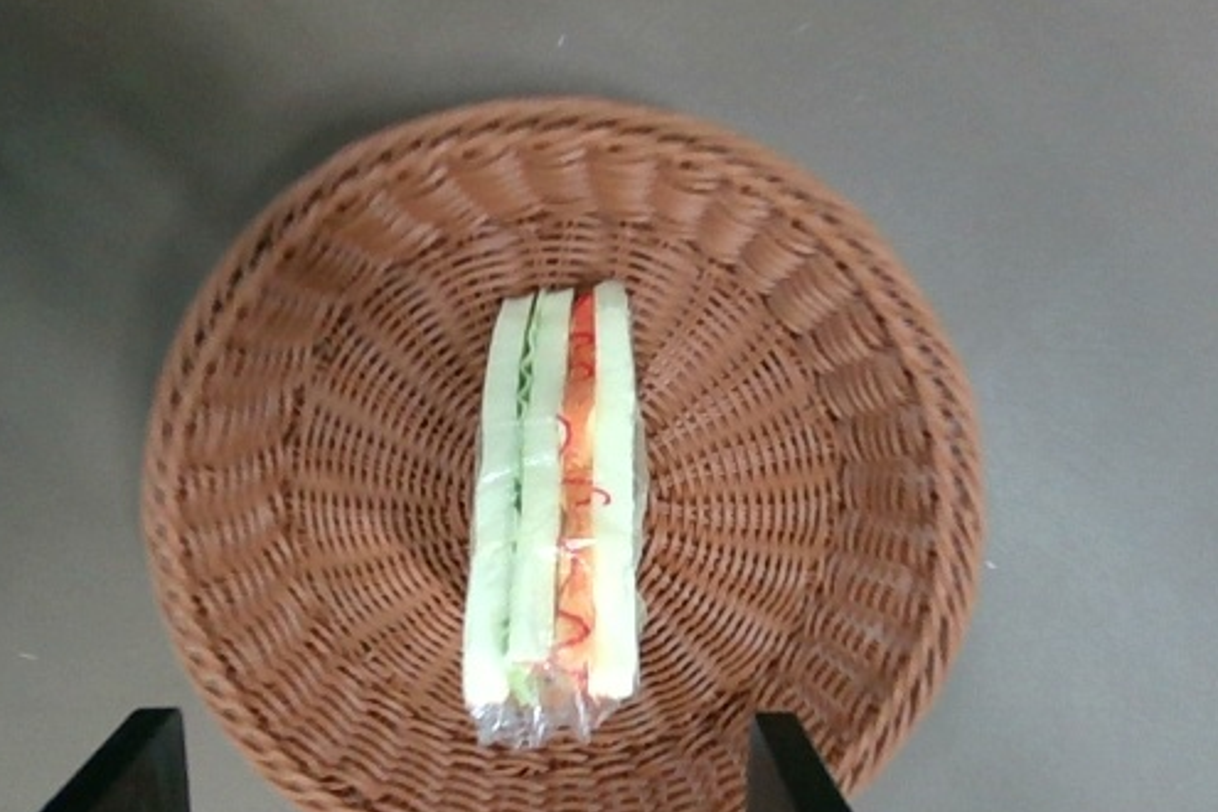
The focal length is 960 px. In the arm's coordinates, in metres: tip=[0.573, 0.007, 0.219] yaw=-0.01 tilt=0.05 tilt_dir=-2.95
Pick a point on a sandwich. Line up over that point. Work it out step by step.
Sandwich: pixel (552, 530)
Where the gripper would land: (524, 522)
Error right in the image: about 0.008 m
Error up in the image: about -0.002 m
Image right, in the arm's axes = (cos(yaw), sin(yaw)) = (cos(-0.01), sin(-0.01)) = (1.000, -0.010)
Image up, in the arm's axes = (-sin(yaw), cos(yaw)) = (0.010, 1.000)
Move = error right * image right + error up * image up = 0.008 * (1.000, -0.010) + (-0.002) * (0.010, 1.000) = (0.008, -0.002) m
Goal = tip + move = (0.573, 0.007) + (0.008, -0.002) = (0.581, 0.005) m
Distance to move = sqrt(0.008^2 + (-0.002)^2) = 0.008 m
Already lined up (within 0.02 m)? 0.008 < 0.02, so yes
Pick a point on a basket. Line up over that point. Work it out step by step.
Basket: pixel (269, 554)
Where the gripper would land: (524, 522)
Error right in the image: about -0.107 m
Error up in the image: about -0.037 m
Image right, in the arm's axes = (cos(yaw), sin(yaw)) = (cos(-0.01), sin(-0.01)) = (1.000, -0.010)
Image up, in the arm's axes = (-sin(yaw), cos(yaw)) = (0.010, 1.000)
Move = error right * image right + error up * image up = -0.107 * (1.000, -0.010) + (-0.037) * (0.010, 1.000) = (-0.107, -0.036) m
Goal = tip + move = (0.573, 0.007) + (-0.107, -0.036) = (0.466, -0.029) m
Distance to move = sqrt((-0.107)^2 + (-0.036)^2) = 0.113 m
Already lined up (within 0.02 m)? 0.113 >= 0.02, so no
